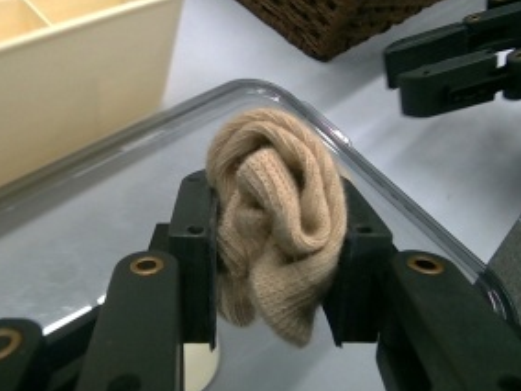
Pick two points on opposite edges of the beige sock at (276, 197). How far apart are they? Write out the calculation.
Physical size ≈ 5.1 cm
Endpoints: (269, 108), (288, 340)
Apparent size = sqrt((288 - 269)^2 + (340 - 108)^2) = 233 px
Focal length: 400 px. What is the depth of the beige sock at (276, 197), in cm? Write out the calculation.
Depth = focal length * physical size / apparent size = 400 * 5.1 / 233 = 8.8 cm
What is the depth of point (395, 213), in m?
0.217
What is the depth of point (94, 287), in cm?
16.6
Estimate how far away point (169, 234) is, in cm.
7.8
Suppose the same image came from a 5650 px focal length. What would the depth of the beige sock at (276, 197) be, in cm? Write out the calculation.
Depth = focal length * physical size / apparent size = 5650 * 5.1 / 233 = 123.7 cm
